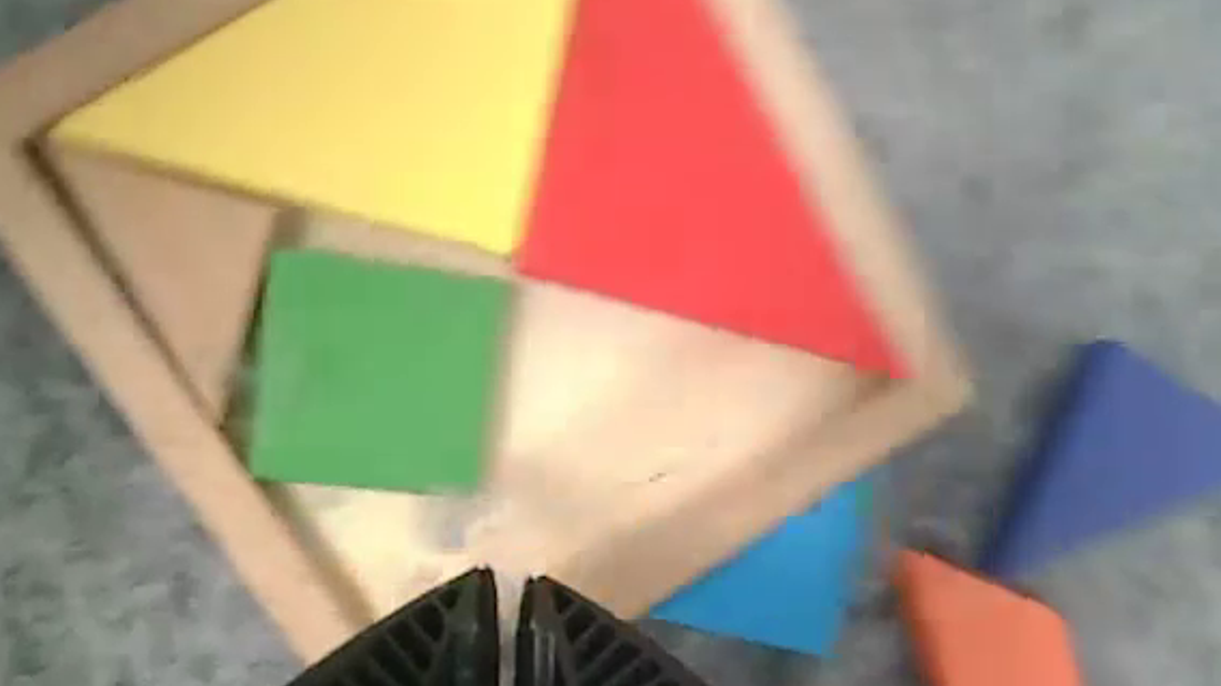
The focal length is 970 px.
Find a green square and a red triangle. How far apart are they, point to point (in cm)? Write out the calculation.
Green square: at (375, 370), depth ≈ 15.2 cm
Red triangle: at (686, 168), depth ≈ 15.7 cm
Gap across the image ≈ 5.9 cm
Depth gap = 15.7 − 15.2 = 0.5 cm
Distance = √(gap across the image² + depth gap²) = √(5.9² + 0.5²) = 5.9 cm
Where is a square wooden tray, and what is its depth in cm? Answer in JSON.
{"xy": [13, 177], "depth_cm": 14.0}
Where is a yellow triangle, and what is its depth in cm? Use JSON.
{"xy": [375, 82], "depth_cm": 14.6}
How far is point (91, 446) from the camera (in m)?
0.155
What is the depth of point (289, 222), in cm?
15.0
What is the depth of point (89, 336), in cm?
14.4
